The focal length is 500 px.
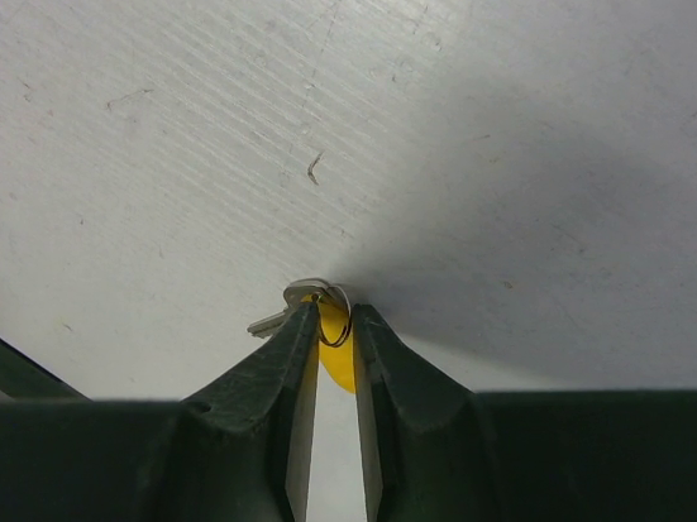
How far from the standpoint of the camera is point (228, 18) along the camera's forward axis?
0.338ft

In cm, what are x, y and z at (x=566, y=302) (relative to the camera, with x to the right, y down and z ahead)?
(5.0, 1.0, 11.5)

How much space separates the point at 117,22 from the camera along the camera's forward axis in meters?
0.12

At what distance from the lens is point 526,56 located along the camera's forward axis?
0.273 ft

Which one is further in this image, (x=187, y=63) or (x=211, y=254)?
(x=211, y=254)

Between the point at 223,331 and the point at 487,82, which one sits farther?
the point at 223,331

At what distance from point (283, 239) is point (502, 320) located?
0.06 m

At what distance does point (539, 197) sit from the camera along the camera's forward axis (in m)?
0.10

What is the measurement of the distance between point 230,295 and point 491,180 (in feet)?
0.35

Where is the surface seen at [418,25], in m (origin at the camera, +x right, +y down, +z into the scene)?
(0.012, -0.042, 0.088)

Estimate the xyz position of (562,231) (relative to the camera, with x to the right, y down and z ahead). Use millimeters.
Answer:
(44, -6, 103)

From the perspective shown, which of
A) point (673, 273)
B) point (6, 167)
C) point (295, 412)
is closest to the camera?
point (295, 412)

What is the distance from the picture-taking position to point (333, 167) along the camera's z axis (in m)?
0.12

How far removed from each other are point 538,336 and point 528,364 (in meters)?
0.01

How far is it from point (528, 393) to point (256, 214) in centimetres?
11.6

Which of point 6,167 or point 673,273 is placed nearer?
point 673,273

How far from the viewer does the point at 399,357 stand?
0.10 m

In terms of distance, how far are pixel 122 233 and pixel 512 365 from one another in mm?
141

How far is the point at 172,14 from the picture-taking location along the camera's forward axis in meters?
0.11

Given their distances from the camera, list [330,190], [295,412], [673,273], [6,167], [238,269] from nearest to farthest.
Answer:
[295,412], [673,273], [330,190], [238,269], [6,167]

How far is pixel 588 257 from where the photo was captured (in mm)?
104

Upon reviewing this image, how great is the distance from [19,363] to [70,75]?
0.33 metres

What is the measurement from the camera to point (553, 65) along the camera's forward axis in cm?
8.2
